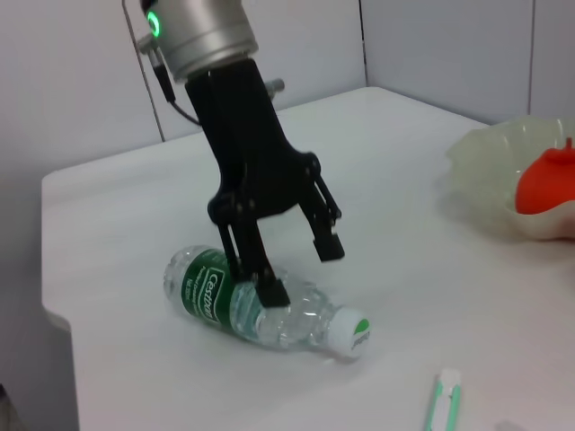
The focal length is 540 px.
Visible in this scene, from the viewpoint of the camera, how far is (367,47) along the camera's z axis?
1009mm

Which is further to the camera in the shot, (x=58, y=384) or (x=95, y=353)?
(x=58, y=384)

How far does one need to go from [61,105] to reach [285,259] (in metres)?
0.500

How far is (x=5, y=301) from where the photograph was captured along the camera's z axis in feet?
3.003

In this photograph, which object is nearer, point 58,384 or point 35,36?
point 35,36

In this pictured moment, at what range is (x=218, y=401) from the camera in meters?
0.388

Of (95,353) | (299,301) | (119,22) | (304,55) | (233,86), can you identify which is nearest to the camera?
(233,86)

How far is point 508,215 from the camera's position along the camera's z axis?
18.45 inches

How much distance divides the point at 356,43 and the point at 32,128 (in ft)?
1.881

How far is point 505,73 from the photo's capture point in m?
0.716

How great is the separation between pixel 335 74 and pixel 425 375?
0.742 m

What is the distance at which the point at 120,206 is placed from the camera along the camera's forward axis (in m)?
0.716

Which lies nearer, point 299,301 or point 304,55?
point 299,301

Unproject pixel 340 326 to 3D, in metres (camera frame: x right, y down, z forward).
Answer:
(0.033, 0.077, 0.382)

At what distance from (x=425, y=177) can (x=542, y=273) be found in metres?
0.223

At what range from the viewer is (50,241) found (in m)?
0.656

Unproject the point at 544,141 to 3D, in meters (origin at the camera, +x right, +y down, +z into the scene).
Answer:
(0.274, -0.083, 0.602)

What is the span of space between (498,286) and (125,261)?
37.4 cm

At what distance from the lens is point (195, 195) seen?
71.1 cm

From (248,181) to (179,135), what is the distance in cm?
62.7

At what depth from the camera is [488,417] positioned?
34.1cm

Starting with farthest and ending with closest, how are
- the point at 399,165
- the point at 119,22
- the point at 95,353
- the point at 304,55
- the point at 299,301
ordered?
1. the point at 304,55
2. the point at 119,22
3. the point at 399,165
4. the point at 95,353
5. the point at 299,301

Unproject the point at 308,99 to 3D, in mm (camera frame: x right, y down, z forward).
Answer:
(28, -219, 1015)
